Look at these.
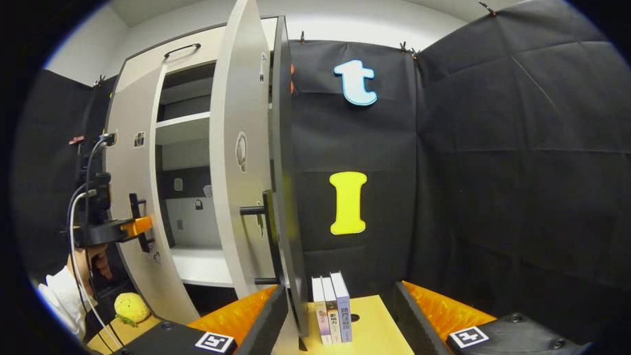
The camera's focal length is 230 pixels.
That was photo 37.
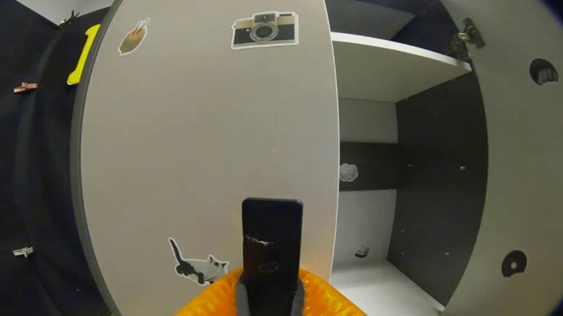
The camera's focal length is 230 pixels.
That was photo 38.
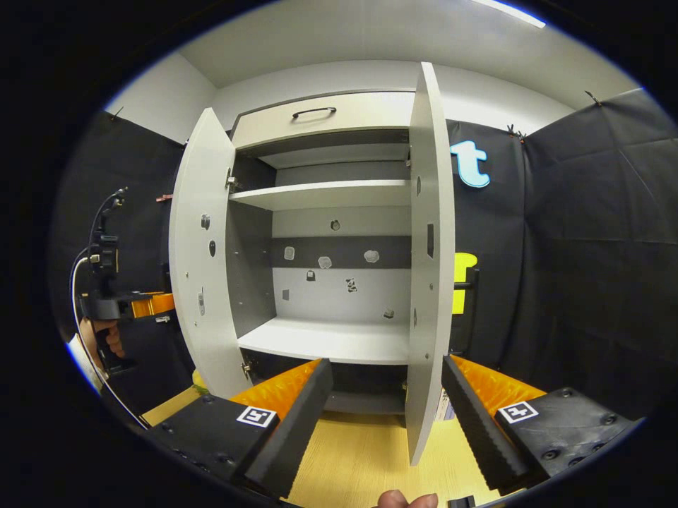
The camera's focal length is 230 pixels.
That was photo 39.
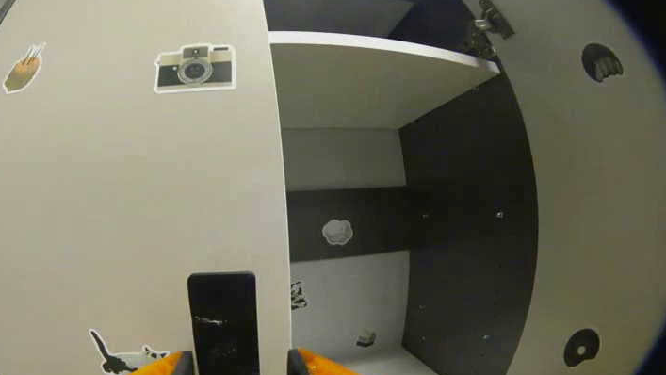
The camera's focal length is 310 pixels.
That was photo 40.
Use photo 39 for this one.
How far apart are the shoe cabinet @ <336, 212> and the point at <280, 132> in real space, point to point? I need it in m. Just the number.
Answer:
0.350
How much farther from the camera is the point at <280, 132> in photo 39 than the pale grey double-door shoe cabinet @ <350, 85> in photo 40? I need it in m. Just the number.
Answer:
0.136
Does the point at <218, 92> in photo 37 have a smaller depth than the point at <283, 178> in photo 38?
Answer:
No.
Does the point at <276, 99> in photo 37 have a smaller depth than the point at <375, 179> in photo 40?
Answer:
Yes.
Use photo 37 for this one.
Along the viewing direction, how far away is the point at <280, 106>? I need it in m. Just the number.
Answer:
0.398
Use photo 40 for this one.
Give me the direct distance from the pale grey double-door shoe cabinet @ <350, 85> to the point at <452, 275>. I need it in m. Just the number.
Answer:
0.306
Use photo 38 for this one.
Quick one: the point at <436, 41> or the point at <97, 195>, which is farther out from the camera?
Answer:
point at <436, 41>
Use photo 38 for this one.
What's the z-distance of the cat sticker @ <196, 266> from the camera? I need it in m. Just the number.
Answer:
0.153
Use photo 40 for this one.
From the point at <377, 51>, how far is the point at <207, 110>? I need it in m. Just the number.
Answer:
0.173
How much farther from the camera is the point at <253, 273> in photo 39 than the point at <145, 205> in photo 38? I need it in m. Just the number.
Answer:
0.502
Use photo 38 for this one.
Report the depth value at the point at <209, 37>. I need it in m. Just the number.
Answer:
0.152
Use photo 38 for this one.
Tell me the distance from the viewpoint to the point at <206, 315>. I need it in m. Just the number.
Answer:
0.074
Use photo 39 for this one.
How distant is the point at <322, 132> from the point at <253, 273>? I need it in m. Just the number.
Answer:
0.476
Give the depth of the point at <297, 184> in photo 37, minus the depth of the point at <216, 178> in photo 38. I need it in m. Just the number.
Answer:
0.720
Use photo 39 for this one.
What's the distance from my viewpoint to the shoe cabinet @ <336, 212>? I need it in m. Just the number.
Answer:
0.730
